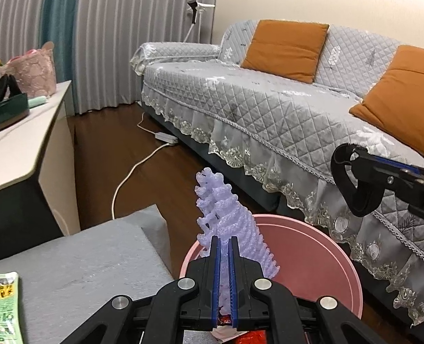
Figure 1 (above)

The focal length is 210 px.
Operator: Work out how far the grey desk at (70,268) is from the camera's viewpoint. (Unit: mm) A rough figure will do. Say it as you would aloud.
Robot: one hundred eighty-one millimetres
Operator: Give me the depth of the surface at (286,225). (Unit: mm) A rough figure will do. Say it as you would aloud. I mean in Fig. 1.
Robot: three hundred twenty-six millimetres
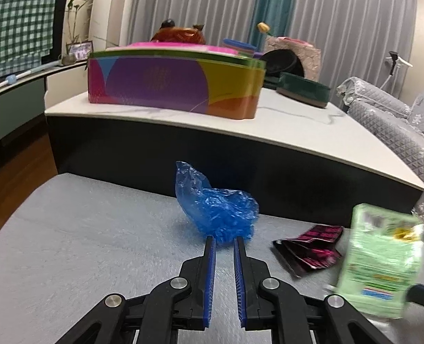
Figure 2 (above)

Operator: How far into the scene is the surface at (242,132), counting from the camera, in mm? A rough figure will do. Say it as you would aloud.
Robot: two hundred fifteen millimetres
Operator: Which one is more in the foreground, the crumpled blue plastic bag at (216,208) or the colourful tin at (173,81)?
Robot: the crumpled blue plastic bag
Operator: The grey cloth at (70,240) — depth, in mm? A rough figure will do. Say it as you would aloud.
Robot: one hundred eighty-five millimetres
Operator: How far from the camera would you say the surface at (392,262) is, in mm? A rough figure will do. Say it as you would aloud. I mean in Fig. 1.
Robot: three hundred nine millimetres
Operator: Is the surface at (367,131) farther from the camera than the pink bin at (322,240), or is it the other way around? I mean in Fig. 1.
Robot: the surface at (367,131)
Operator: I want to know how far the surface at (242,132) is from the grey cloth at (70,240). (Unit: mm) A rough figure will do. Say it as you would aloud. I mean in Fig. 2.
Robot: two hundred twenty-one millimetres
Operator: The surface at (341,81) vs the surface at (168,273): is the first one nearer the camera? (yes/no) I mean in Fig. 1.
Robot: no
